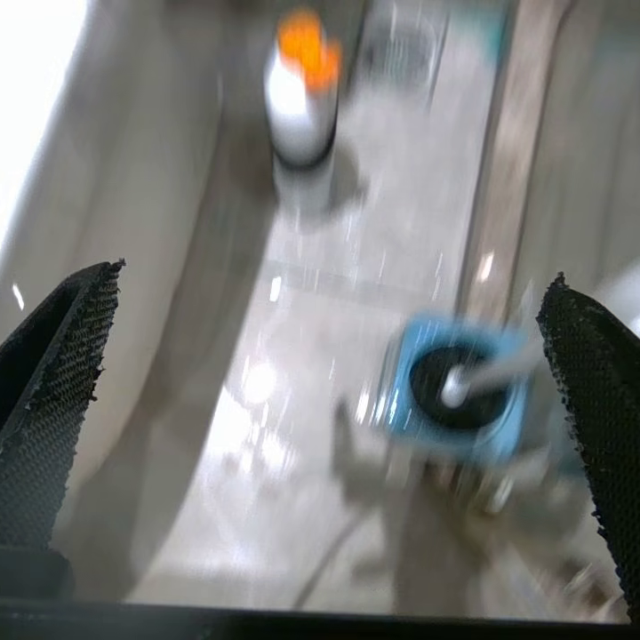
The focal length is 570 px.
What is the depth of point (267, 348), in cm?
62.8
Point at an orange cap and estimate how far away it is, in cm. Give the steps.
Position in the image: (313, 54)
Edges: (289, 64), (325, 39)
Size in the image = √((325 − 289)² + (64 − 39)²) = 44 px
True size ≈ 2.9 cm
Depth = focal length × true size / size in the image = 570 × 2.9 / 44 = 37.6 cm
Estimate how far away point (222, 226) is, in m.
0.65
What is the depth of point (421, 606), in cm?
58.7
